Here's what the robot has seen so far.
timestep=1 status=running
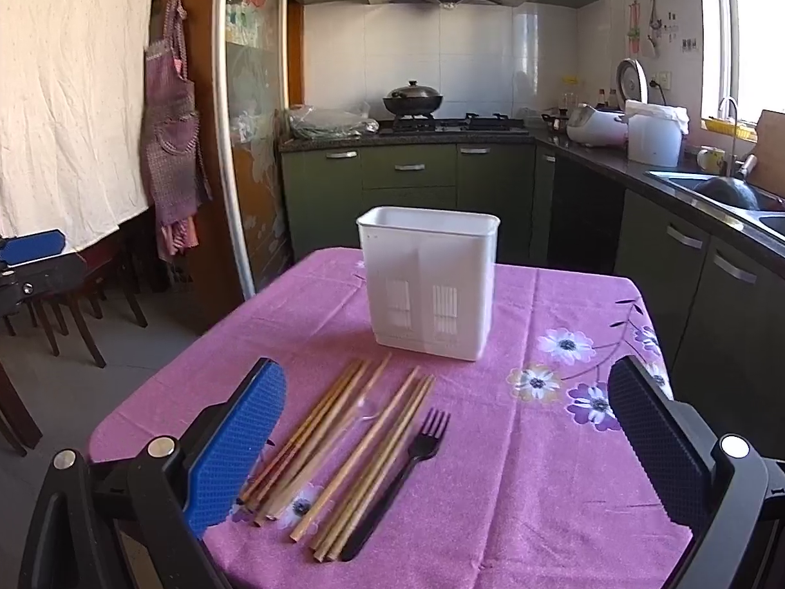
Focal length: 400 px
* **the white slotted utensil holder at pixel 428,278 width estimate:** 13.9 cm
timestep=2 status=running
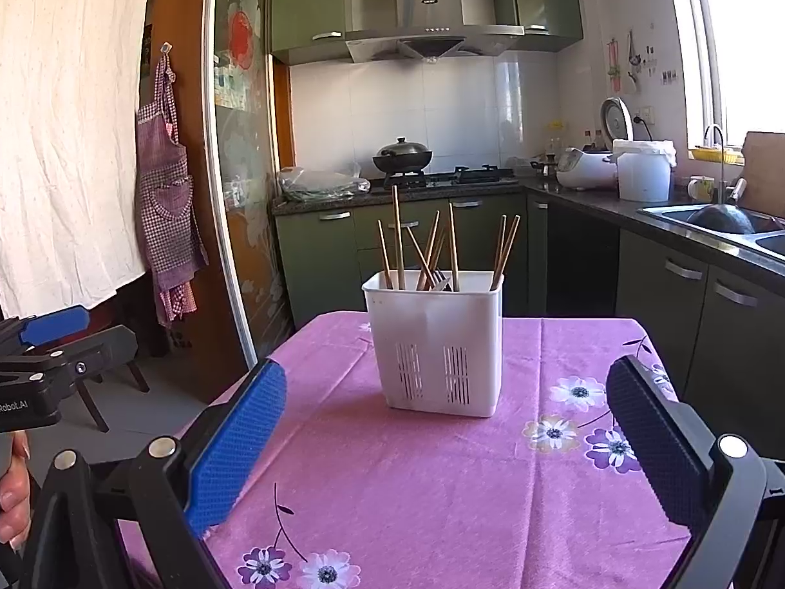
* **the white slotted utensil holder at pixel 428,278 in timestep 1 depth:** 40.8 cm
